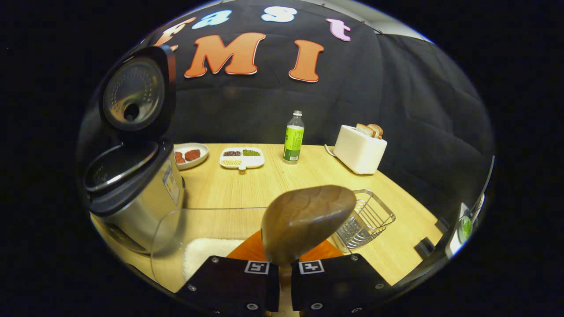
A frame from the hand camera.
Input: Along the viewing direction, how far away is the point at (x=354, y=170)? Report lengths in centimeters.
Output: approximately 46.7 cm
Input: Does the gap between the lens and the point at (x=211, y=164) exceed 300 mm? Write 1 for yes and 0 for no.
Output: 1
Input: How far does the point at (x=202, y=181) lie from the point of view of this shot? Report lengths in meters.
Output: approximately 0.359 m
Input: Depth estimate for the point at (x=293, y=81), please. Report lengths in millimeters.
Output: approximately 571 mm
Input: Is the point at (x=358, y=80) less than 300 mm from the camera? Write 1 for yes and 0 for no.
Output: 0
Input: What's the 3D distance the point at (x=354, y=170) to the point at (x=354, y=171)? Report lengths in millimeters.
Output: approximately 3 mm
